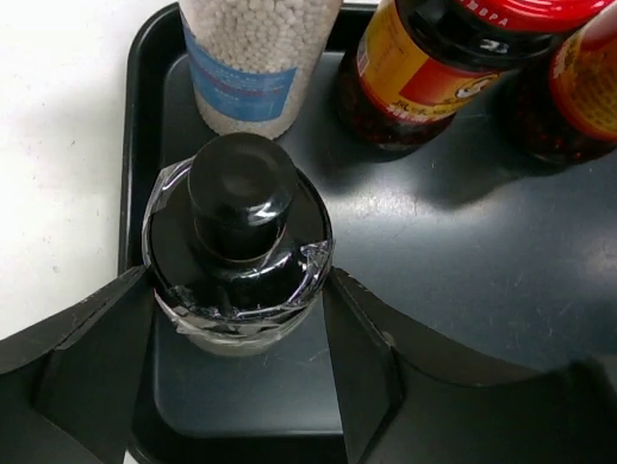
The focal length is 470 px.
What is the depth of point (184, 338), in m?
0.24
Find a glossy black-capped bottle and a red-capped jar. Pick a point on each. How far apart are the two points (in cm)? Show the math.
Glossy black-capped bottle: at (238, 232), depth ≈ 11.0 cm
Red-capped jar: at (477, 5), depth ≈ 13.3 cm
Difference across the image ≈ 9.5 cm
Depth difference = 13.3 − 11.0 = 2.3 cm
Distance = √(difference across the image² + depth difference²) = √(9.5² + 2.3²) = 9.8 cm
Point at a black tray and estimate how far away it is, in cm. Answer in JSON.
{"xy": [508, 251], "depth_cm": 25.7}
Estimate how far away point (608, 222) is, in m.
0.26
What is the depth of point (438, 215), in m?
0.26
